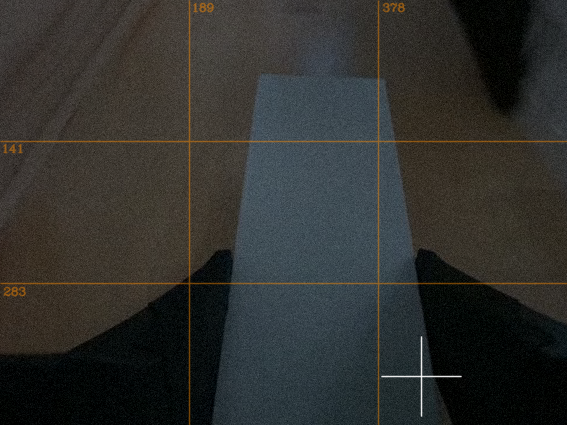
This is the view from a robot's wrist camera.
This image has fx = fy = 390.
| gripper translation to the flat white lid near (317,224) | left 0.2 inches / up 0.6 inches / forward 0.1 inches |
